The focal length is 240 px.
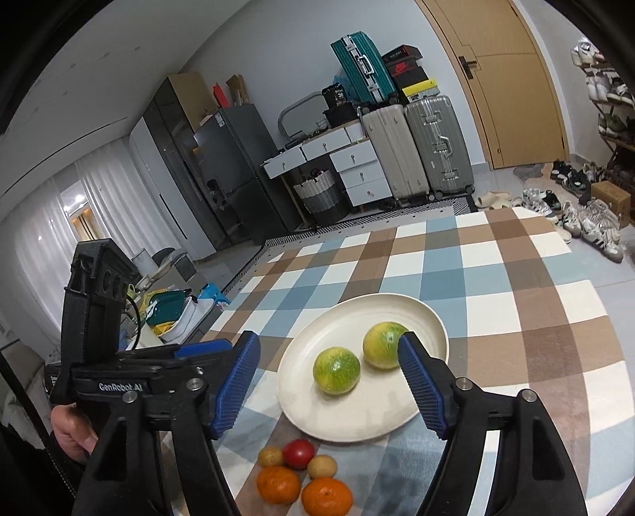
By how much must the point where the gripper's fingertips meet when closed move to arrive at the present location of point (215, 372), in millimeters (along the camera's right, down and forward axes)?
(-47, 3, -44)

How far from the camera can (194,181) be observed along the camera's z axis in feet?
8.097

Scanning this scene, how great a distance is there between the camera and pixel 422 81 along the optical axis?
1.225 meters

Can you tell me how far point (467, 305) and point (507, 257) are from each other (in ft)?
0.390

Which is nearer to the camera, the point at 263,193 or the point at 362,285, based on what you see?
the point at 362,285

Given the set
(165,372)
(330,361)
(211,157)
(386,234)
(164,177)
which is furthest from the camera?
(164,177)

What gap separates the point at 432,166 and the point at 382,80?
72.4 cm

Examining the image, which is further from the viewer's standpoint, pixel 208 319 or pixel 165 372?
pixel 208 319

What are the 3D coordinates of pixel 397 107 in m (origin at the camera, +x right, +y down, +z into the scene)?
(0.469, -1.149, 1.342)

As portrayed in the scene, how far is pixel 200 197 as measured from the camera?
2.599 meters

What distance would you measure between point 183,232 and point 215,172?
142.8cm

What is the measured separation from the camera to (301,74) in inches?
67.16

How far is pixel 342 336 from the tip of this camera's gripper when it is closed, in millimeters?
193

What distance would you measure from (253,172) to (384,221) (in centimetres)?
127.2

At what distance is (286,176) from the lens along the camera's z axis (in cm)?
214.6

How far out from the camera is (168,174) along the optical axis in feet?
8.284

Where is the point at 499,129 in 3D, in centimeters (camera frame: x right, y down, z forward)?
(147.3, -125.8, 143.1)

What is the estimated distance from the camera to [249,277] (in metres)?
1.948

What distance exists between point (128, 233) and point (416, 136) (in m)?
3.678

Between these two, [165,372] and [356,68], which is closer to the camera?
[165,372]

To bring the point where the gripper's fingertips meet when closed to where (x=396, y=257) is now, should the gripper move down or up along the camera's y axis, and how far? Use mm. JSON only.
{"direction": "up", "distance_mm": 69}

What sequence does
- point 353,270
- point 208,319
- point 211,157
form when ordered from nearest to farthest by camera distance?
point 353,270
point 208,319
point 211,157

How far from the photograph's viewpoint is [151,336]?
2.144 feet

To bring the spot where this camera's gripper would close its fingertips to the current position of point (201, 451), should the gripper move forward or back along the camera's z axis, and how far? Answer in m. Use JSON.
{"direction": "back", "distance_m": 0.081}

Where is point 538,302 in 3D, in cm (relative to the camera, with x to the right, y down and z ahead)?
(25.1, 3.3, 21.1)

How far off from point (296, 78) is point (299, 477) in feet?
8.544

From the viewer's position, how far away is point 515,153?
4.885 feet
